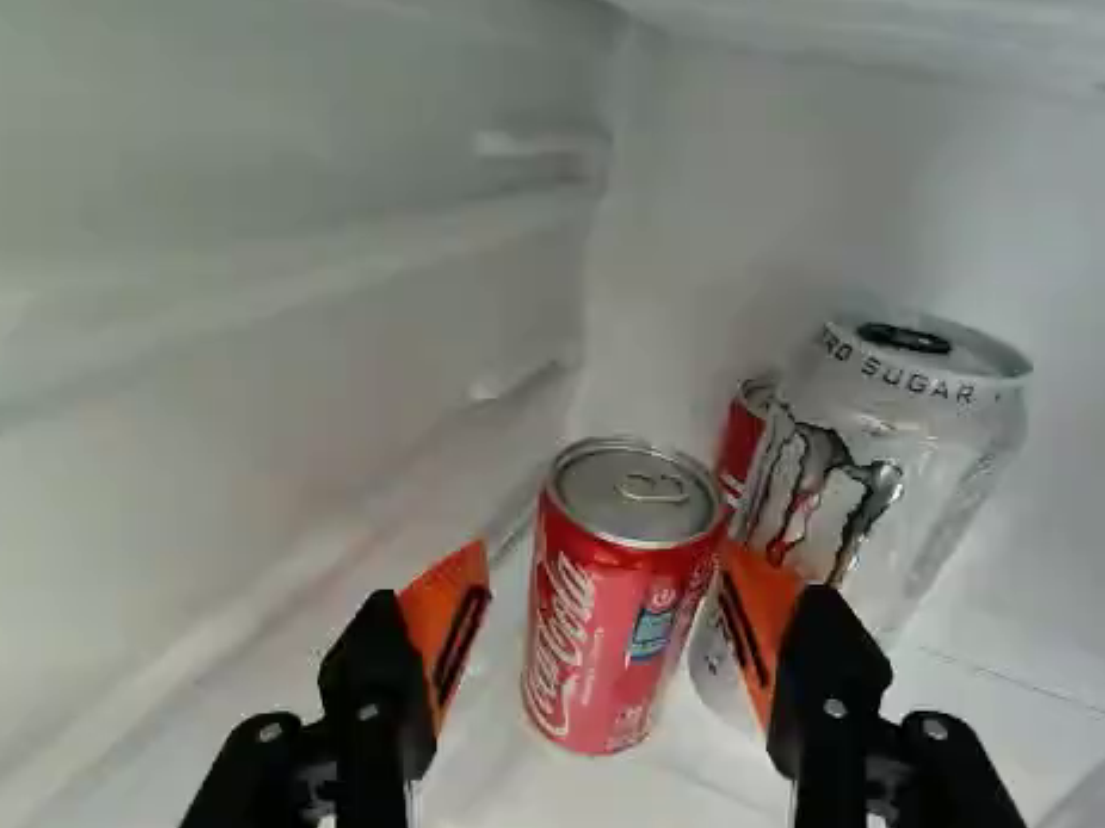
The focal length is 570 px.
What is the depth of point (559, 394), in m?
0.274
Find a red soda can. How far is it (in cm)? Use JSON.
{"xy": [621, 607], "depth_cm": 15.6}
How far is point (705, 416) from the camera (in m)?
0.266
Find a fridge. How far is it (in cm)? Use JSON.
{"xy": [979, 161], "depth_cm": 19.1}
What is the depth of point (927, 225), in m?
0.204
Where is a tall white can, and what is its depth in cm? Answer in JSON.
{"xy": [860, 464], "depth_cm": 14.5}
